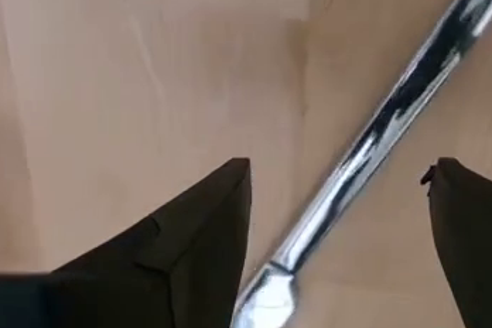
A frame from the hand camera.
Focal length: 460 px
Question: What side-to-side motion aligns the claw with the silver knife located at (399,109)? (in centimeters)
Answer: Approximately 1.8 centimeters right.

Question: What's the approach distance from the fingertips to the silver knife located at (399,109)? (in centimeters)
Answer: About 3.2 centimeters, forward only.

